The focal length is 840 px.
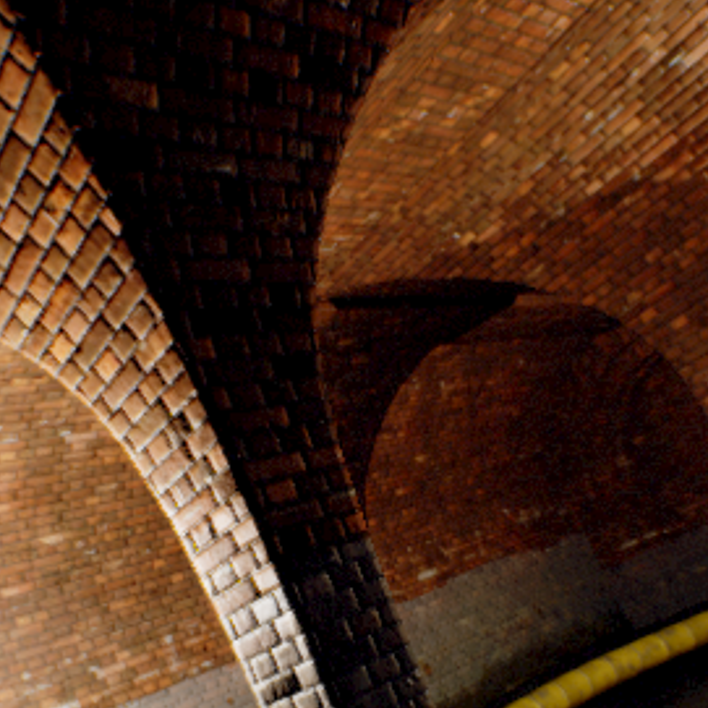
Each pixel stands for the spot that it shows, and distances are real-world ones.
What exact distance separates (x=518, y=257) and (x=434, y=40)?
2399mm

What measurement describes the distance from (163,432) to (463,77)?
331cm

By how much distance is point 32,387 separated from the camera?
6.55 m

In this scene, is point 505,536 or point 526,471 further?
point 526,471

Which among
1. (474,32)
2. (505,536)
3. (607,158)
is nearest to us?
(474,32)

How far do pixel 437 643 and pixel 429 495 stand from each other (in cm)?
198

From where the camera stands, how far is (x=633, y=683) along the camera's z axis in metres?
10.2

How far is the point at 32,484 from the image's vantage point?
22.9ft

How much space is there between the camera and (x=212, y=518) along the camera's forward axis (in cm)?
307

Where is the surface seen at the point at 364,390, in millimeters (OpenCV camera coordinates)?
(122, 473, 9566)

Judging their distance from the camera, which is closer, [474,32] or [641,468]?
[474,32]

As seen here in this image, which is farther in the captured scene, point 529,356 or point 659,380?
point 659,380

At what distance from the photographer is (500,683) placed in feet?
33.3

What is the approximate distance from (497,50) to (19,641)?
575cm

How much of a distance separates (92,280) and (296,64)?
1.14 meters

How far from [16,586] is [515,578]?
6906 millimetres

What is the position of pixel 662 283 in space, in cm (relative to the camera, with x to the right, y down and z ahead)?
(241, -49, 679)

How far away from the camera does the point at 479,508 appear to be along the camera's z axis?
11493mm

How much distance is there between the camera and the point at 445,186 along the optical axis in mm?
6513

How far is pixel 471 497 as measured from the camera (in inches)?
450

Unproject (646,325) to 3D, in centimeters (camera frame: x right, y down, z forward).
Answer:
(237, -18, 697)

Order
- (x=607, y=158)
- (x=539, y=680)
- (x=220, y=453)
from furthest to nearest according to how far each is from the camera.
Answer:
(x=539, y=680) > (x=607, y=158) > (x=220, y=453)

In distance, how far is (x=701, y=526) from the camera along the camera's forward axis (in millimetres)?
12286
